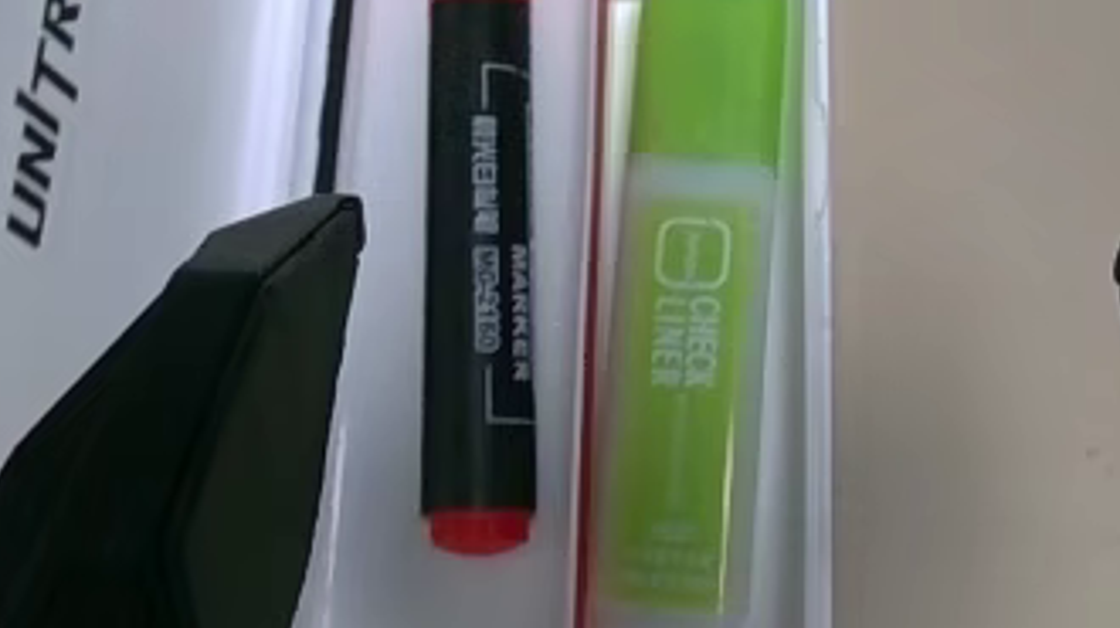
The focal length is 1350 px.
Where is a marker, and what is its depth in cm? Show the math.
Pixel: (483, 426)
Edge pixels: (429, 198), (527, 198)
Size in the image = 527 - 429 = 98 px
Actual size ~ 1.6 cm
Depth = focal length * actual size / size in the image = 1350 * 1.6 / 98 = 22.0 cm
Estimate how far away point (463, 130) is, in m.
0.223
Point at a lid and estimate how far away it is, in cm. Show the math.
Pixel: (714, 28)
Edge pixels: (636, 63), (785, 74)
Size in the image = sqrt((785 - 636)**2 + (74 - 63)**2) = 149 px
Actual size ~ 2.5 cm
Depth = focal length * actual size / size in the image = 1350 * 2.5 / 149 = 22.7 cm
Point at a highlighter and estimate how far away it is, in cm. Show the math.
Pixel: (707, 106)
Edge pixels: (616, 303), (765, 315)
Size in the image = sqrt((765 - 616)**2 + (315 - 303)**2) = 149 px
Actual size ~ 2.4 cm
Depth = focal length * actual size / size in the image = 1350 * 2.4 / 149 = 21.7 cm
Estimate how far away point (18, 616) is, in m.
0.073
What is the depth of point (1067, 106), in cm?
22.7
